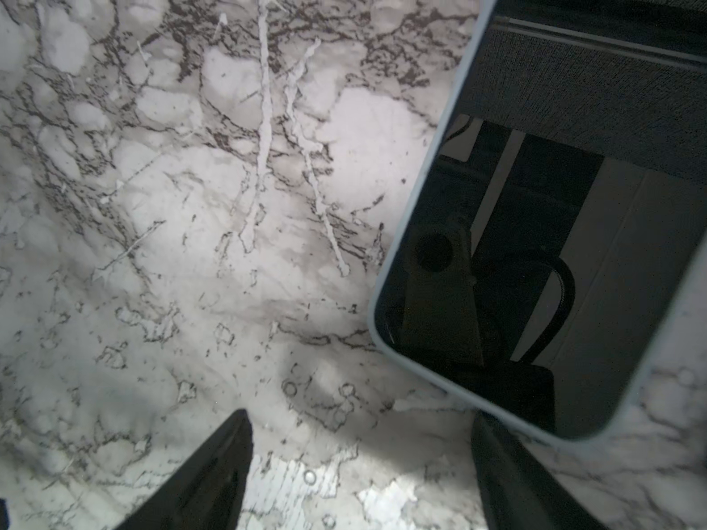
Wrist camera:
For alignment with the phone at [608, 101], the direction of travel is right.
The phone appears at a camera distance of eight centimetres.
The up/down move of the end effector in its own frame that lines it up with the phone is nine centimetres up.
